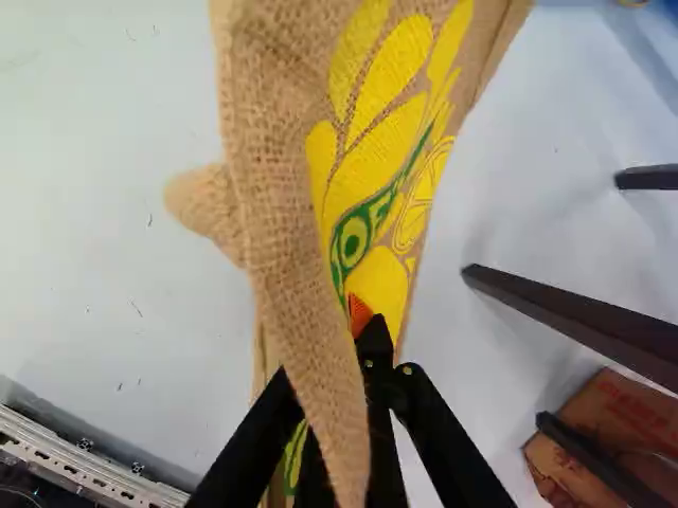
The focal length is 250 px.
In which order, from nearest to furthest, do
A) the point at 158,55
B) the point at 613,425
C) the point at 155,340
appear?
the point at 158,55, the point at 155,340, the point at 613,425

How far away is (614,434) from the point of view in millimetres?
491

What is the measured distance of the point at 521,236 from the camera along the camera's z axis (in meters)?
0.49

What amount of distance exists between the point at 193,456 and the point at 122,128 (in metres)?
0.61

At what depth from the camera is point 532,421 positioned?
59.1cm

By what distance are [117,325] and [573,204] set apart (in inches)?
34.80

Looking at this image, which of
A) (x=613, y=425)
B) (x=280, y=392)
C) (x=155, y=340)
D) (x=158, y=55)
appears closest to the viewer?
(x=280, y=392)

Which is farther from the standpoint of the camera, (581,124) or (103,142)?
(581,124)

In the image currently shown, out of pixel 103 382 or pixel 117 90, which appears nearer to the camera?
pixel 117 90

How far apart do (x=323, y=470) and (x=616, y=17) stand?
0.82m

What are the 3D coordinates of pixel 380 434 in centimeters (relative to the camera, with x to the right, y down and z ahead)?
(1.2, 6.5, 9.6)

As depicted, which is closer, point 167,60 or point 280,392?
point 280,392

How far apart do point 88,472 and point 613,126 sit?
1139mm

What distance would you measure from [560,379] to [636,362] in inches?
18.44

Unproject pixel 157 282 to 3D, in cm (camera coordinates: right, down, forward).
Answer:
(-32.6, 2.9, 42.7)

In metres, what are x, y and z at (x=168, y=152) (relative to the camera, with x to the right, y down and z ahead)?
(-0.281, -0.175, 0.389)

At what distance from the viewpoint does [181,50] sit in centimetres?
36.3

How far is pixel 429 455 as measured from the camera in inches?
4.01

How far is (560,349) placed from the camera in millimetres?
563

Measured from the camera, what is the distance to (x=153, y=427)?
1.560 feet

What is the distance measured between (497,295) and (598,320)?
0.15 metres

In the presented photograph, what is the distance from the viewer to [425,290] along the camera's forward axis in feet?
1.61

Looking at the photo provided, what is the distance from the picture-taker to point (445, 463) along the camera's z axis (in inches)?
3.52
